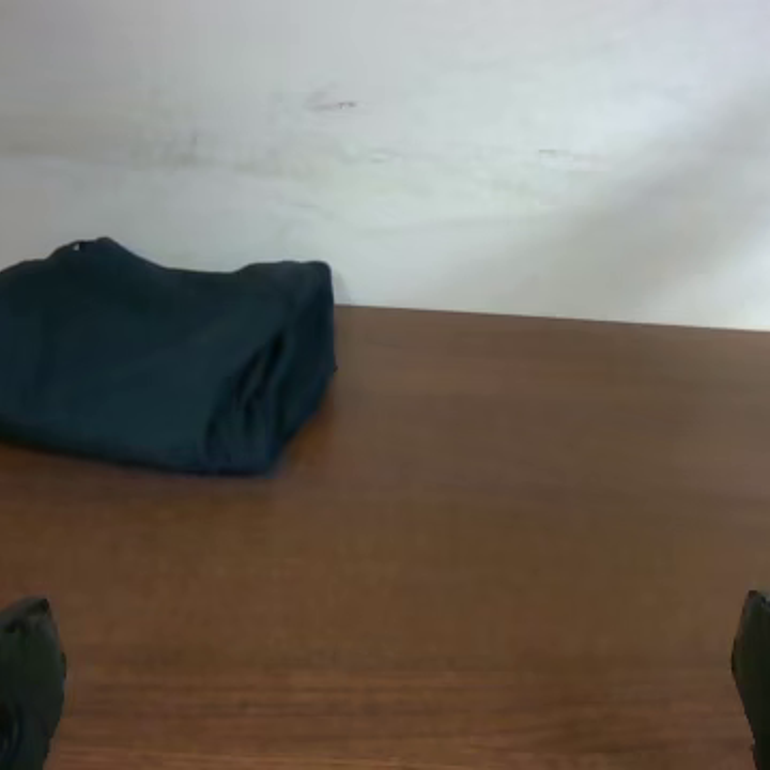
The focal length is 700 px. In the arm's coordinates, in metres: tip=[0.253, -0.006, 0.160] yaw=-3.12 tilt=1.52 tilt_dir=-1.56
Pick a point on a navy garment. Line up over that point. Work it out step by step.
Navy garment: at (110, 356)
Going straight down, the gripper lands: below the image
Offset right in the image ≈ -0.169 m
Offset up in the image ≈ 0.311 m
Image right, in the arm's axes = (cos(yaw), sin(yaw)) = (cos(-3.12), sin(-3.12)) = (-1.000, -0.022)
Image up, in the arm's axes = (-sin(yaw), cos(yaw)) = (0.022, -1.000)
Move = offset right · image right + offset up · image up = -0.169 · (-1.000, -0.022) + 0.311 · (0.022, -1.000) = (0.176, -0.307) m
Goal = tip + move = (0.253, -0.006) + (0.176, -0.307) = (0.429, -0.313) m
Distance to move = √(0.176² + (-0.307)²) = 0.354 m
Lined up to begin with (within 0.02 m)? 0.354 ≥ 0.02, so no
